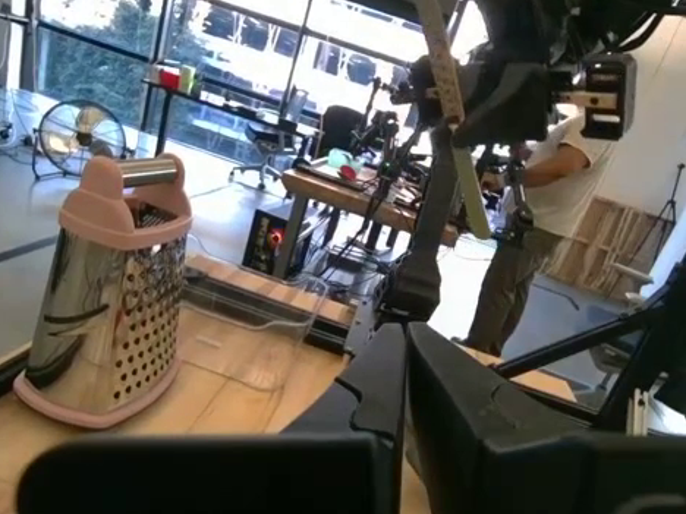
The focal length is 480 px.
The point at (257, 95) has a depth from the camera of 4.5 m.
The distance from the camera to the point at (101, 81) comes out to 4.6 m.
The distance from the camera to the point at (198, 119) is 4.6 m.
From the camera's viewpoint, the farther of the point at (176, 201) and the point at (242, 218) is the point at (242, 218).
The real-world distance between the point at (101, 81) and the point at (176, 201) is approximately 4.9 m.
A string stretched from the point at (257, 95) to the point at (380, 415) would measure 4.8 m.
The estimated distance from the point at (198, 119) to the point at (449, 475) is 5.0 m.
